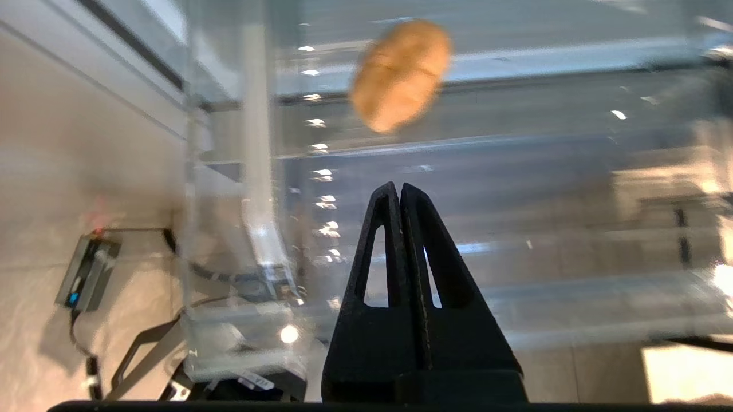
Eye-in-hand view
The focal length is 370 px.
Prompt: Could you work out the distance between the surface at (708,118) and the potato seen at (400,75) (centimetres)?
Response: They're about 32.5 centimetres apart.

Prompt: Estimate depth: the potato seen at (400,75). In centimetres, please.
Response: Roughly 30.6 centimetres.

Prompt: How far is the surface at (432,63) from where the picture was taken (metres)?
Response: Close to 0.301 metres.

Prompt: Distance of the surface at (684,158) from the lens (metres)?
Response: The camera is 0.368 metres from the surface at (684,158).

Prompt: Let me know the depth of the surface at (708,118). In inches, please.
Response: Close to 14.6 inches.

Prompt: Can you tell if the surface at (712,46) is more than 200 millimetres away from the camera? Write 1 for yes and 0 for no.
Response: 1

